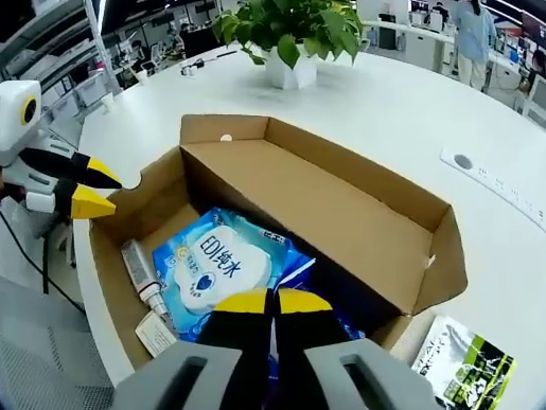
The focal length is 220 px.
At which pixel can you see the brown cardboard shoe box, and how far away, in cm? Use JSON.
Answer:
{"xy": [324, 205], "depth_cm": 20.5}

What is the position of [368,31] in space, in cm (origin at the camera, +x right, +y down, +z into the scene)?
(188.0, -334.2, 307.0)

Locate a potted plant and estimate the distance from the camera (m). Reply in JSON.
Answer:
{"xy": [288, 30], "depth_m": 0.374}

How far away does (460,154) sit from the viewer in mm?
295

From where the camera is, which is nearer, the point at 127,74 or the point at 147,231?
the point at 147,231

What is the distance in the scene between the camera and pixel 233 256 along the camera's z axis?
0.516ft

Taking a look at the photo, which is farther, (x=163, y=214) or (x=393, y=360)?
(x=163, y=214)

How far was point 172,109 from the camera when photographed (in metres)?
0.588

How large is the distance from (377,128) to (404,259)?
299 mm

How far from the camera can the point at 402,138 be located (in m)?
0.343

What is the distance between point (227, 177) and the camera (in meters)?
0.205

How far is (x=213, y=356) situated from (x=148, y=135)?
0.590 meters

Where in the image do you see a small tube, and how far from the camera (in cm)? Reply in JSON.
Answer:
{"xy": [144, 279], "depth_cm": 20.5}

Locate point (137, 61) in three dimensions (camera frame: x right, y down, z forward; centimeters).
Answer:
(-311.3, -319.0, 360.6)

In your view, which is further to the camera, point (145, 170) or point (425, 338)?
point (145, 170)

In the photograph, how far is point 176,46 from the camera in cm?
460.2

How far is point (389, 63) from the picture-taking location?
2.120 ft

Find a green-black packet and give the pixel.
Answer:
[468,368]

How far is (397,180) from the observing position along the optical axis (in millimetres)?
229

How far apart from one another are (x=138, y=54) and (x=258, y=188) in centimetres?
584.8

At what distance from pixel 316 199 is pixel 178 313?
0.156 m
